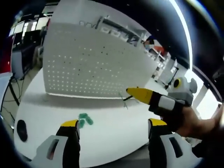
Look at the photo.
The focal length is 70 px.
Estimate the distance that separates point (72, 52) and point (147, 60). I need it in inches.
17.2 inches
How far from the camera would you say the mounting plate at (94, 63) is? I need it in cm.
32.6 centimetres
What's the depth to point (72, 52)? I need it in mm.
255 millimetres
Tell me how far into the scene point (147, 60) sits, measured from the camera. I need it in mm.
436 millimetres
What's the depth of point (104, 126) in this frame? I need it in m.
0.331 metres
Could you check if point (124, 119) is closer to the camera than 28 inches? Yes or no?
Yes
